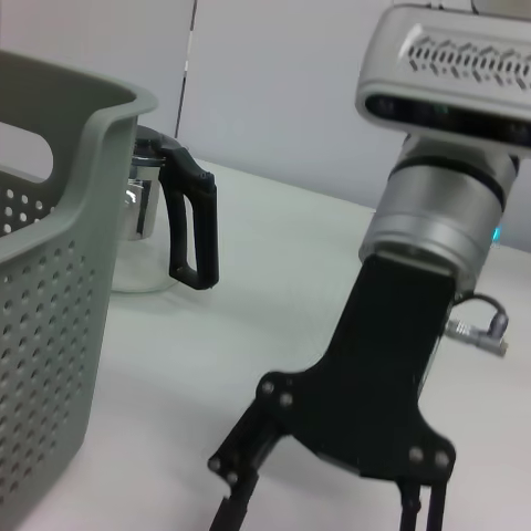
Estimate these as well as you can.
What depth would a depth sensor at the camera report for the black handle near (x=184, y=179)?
The black handle near (x=184, y=179) appears at a camera distance of 494mm.
